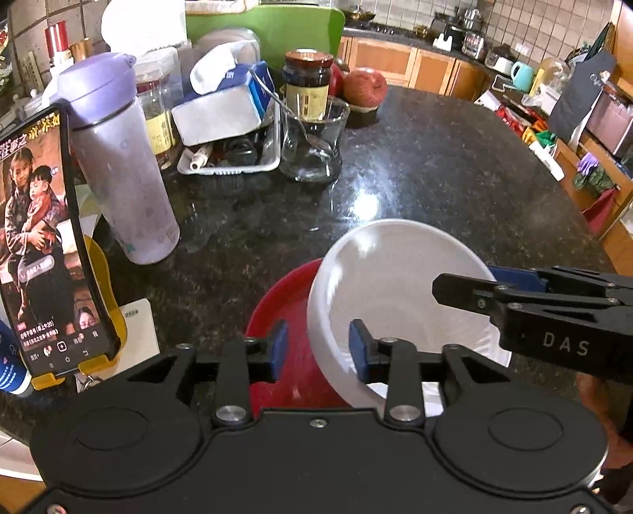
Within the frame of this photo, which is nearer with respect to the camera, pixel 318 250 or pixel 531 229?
pixel 318 250

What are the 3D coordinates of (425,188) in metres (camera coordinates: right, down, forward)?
(0.144, -0.096, 0.378)

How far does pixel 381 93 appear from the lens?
18.34 inches

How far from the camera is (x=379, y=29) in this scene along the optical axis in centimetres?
201.3

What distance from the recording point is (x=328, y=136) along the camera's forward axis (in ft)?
1.088

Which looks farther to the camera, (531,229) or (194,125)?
(531,229)

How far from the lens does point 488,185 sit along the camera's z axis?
40.9 centimetres

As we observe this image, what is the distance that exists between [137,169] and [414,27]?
3.284 m

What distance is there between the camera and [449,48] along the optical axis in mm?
2005

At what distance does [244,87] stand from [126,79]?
15.6cm

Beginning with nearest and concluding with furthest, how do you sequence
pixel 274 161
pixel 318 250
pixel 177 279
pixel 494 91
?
pixel 177 279 → pixel 318 250 → pixel 274 161 → pixel 494 91

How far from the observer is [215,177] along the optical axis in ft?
1.149

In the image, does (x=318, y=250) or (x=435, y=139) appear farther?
(x=435, y=139)

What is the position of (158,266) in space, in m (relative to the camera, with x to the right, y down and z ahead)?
(-0.160, 0.007, 0.265)

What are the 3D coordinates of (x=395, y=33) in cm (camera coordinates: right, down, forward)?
(67.2, -200.0, 200.0)

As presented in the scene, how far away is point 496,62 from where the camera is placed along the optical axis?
5.527ft

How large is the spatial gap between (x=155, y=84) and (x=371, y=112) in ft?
1.272

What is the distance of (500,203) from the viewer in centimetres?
38.7

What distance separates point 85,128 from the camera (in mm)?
152

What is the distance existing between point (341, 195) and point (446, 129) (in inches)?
13.13

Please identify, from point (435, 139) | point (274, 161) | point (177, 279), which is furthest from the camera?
point (435, 139)

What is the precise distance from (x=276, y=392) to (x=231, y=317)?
0.276ft

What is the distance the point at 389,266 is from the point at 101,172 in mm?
235
